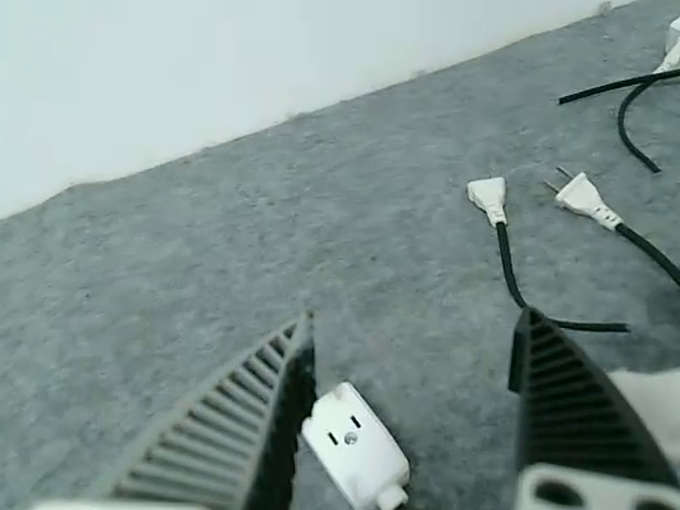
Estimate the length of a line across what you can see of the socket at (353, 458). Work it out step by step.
Real size ≈ 3.0 cm
Edge pixels: (329, 475), (389, 433)
Size in pixels = √((389 − 329)² + (475 − 433)²) = 73 px
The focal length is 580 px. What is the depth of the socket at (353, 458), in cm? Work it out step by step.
Depth = focal length × real size ÷ size in pixels = 580 × 3.0 ÷ 73 = 23.8 cm
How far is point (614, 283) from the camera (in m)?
0.305
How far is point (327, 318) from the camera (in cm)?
32.1
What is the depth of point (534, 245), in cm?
33.6
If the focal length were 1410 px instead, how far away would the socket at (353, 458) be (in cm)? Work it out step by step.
Depth = focal length × real size ÷ size in pixels = 1410 × 3.0 ÷ 73 = 57.9 cm
